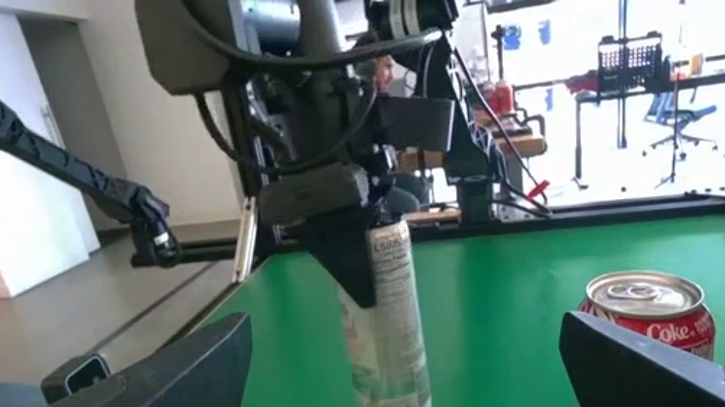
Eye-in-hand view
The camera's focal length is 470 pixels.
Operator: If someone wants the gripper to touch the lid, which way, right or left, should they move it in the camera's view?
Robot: right
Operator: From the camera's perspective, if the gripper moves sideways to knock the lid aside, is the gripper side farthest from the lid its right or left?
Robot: left
